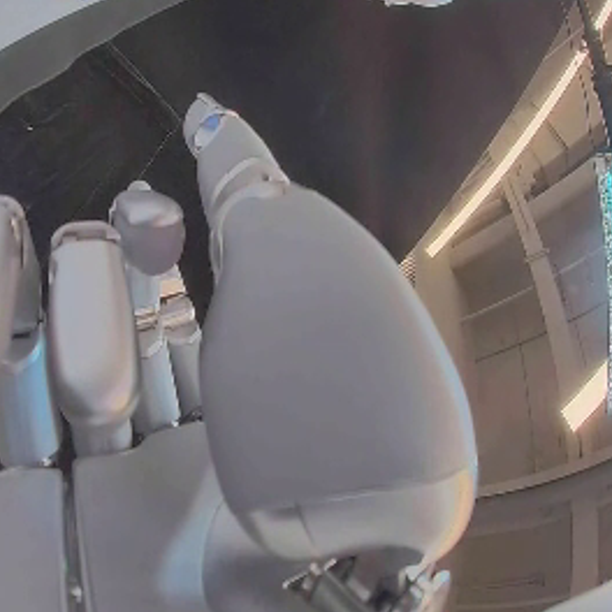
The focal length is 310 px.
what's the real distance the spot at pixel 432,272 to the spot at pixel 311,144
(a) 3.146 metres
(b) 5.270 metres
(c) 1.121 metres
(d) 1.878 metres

d

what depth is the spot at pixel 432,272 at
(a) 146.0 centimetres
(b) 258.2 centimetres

b

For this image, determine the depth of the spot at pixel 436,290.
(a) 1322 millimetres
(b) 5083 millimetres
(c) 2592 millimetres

c

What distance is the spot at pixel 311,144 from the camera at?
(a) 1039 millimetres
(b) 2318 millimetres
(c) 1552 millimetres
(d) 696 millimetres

a

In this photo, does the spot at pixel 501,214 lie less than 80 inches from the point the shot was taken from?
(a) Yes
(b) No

b

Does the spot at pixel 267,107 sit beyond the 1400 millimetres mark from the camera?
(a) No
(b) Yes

a

